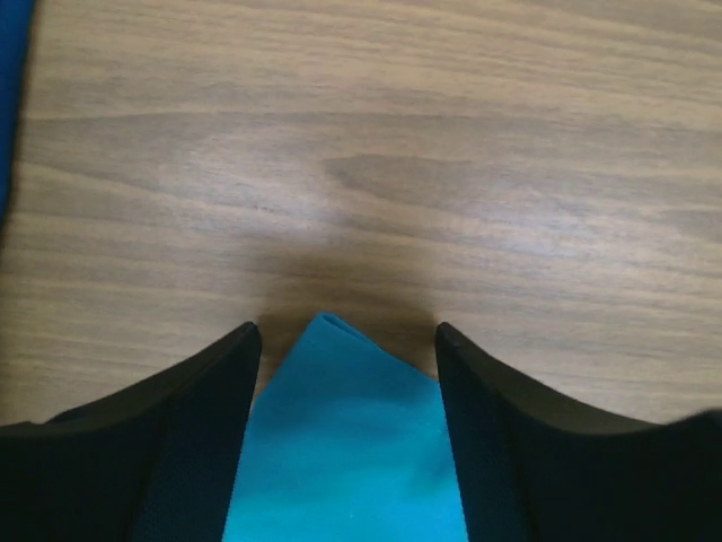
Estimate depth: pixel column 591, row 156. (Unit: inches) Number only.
5.6
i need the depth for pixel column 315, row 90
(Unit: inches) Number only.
5.5
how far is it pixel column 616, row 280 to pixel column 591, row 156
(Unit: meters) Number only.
0.043
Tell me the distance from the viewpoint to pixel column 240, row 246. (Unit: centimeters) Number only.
14.8
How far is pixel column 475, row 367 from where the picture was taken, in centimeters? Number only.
10.1
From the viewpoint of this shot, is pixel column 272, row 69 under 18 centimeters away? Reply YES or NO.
YES
